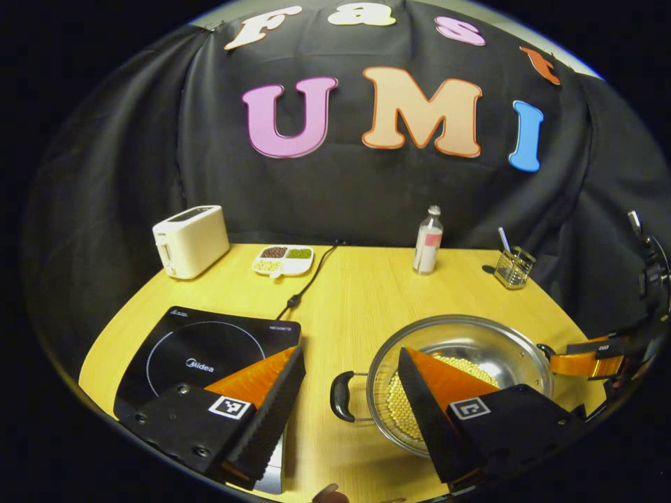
Which is farther out, point 273,140 or point 437,239? Answer: point 273,140
Which is farther out, point 243,235 or point 436,144? Answer: point 243,235
which is deeper point 196,222 or point 441,247 Answer: point 441,247
What's the distance from my viewpoint to point 405,206? Answer: 24.4 in
how far away is point 273,140 from point 405,206 Answer: 18.0 in
